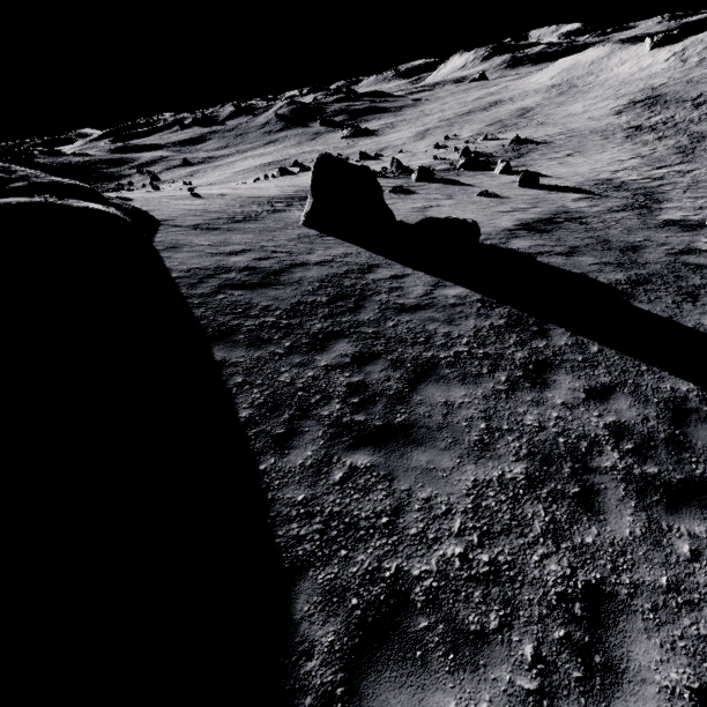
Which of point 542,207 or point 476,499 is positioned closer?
point 476,499

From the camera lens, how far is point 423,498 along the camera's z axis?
4754mm

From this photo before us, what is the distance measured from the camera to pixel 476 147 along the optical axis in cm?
4781

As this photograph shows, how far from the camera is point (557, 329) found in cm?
800

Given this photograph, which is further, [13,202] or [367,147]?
[367,147]

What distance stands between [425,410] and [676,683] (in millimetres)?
3854

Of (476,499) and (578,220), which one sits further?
(578,220)

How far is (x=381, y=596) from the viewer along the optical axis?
12.6ft

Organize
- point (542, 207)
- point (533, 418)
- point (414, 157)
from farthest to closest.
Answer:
point (414, 157) → point (542, 207) → point (533, 418)

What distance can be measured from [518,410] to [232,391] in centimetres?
478

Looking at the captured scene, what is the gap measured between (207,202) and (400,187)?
41.6 feet

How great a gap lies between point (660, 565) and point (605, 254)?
430 inches

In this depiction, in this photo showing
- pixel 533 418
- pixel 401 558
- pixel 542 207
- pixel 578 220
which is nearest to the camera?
pixel 401 558

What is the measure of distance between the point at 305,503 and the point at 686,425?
234 inches

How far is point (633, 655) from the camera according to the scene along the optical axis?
3390 millimetres

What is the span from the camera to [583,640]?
349cm

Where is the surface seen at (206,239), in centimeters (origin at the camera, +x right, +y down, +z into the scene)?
(-500, -385, 1269)

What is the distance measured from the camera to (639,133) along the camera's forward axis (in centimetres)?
3994

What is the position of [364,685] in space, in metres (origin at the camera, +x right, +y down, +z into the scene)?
(0.10, 2.98, 3.27)

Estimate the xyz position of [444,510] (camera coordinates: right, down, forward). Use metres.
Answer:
(1.14, 1.98, 4.62)

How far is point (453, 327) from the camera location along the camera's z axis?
813 centimetres

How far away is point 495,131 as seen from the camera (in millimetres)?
57701

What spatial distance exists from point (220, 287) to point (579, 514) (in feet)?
28.7
